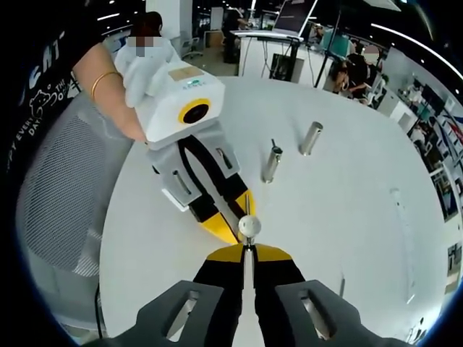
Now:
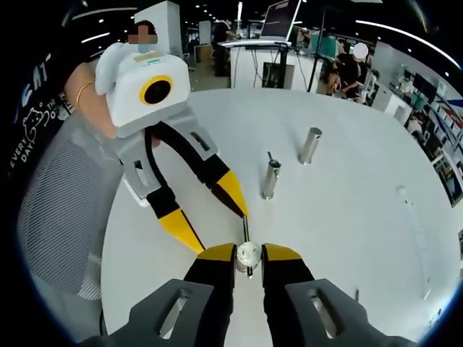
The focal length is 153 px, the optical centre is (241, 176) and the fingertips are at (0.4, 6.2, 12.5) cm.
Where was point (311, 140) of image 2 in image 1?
[313, 133]
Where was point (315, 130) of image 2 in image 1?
[317, 124]
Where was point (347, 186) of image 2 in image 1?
[343, 181]
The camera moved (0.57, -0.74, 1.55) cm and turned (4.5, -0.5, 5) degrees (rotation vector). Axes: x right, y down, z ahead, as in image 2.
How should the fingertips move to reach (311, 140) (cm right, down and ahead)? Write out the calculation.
Same point in image 1: (313, 133)
Lens distortion: too large to triangulate
Depth ≈ 20.7 cm
Right of the camera ≈ 10.5 cm
Down from the camera ≈ -5.3 cm
From the fingertips = (right, down, depth) - fingertips = (10.5, -5.3, 20.7) - (0.4, 6.2, 12.5) = (10.1, -11.5, 8.2) cm
Is that point where the fingertips would close? no
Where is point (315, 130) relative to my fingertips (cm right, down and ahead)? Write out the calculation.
Same point in image 1: (317, 124)
Lens distortion: too large to triangulate
Depth ≈ 20.1 cm
Right of the camera ≈ 11.0 cm
Down from the camera ≈ -6.8 cm
From the fingertips = (right, down, depth) - fingertips = (11.0, -6.8, 20.1) - (0.4, 6.2, 12.5) = (10.6, -13.0, 7.6) cm
Is that point where the fingertips would close? no
